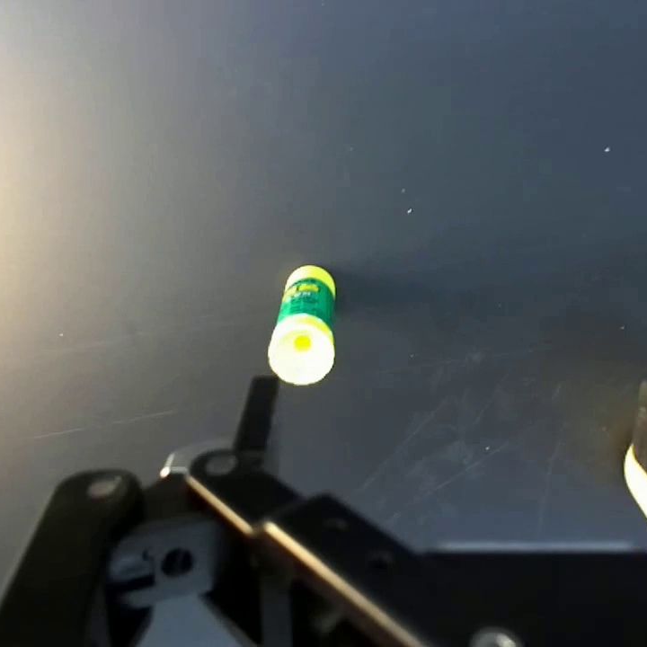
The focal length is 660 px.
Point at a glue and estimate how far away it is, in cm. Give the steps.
Position in the image: (302, 349)
Opposite edges: (276, 324), (330, 325)
Size in the image = sqrt((330 - 276)**2 + (325 - 324)**2) = 54 px
True size ~ 2.7 cm
Distance from the camera = focal length * true size / size in the image = 660 * 2.7 / 54 = 33.0 cm
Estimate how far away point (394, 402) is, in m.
0.447
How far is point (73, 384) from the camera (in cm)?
44.3
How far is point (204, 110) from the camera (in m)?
0.383
